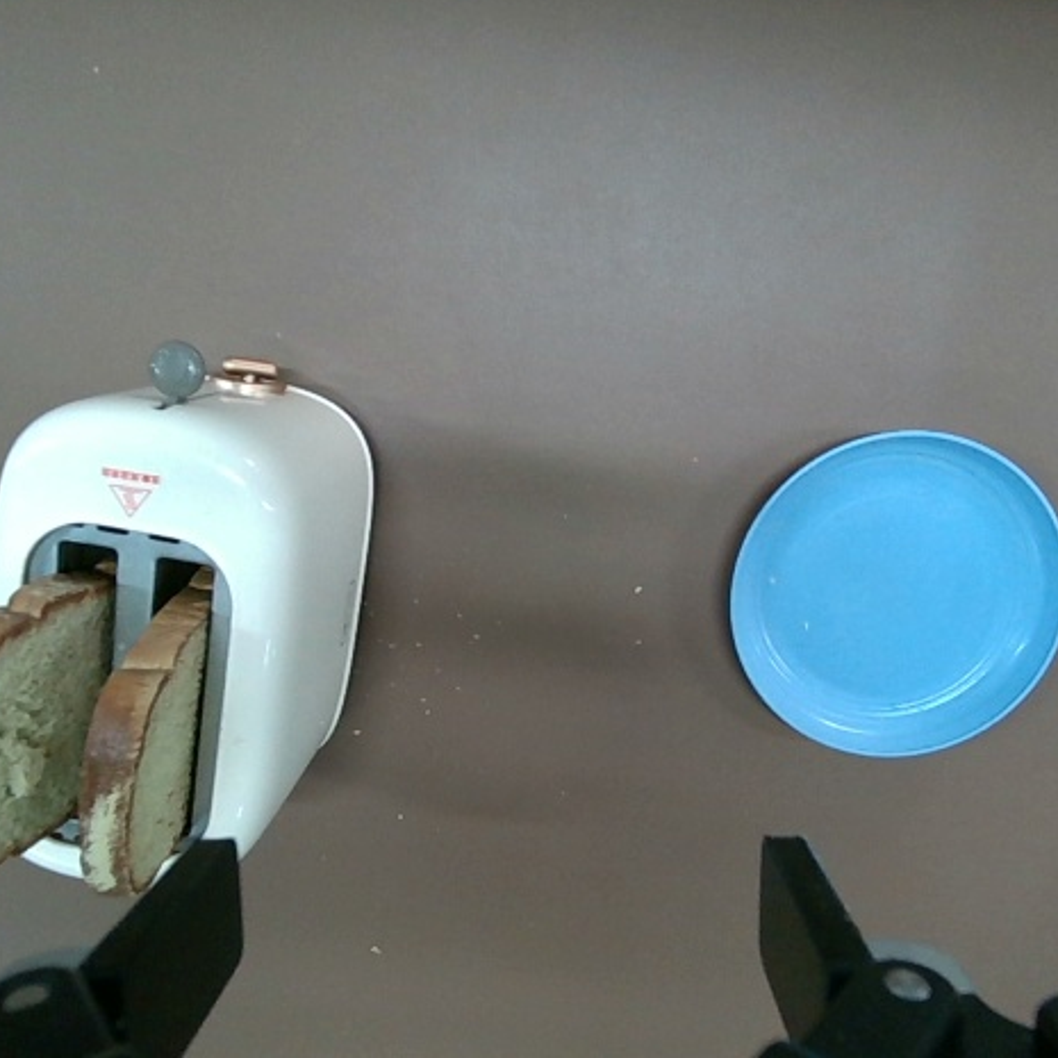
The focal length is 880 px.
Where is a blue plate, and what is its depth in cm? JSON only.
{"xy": [904, 574], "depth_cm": 52.8}
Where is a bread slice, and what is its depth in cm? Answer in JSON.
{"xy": [19, 676], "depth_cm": 33.0}
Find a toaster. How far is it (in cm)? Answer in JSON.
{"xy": [230, 472], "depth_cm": 36.0}
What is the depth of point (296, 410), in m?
0.452
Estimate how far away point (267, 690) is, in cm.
38.4
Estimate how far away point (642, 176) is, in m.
0.489
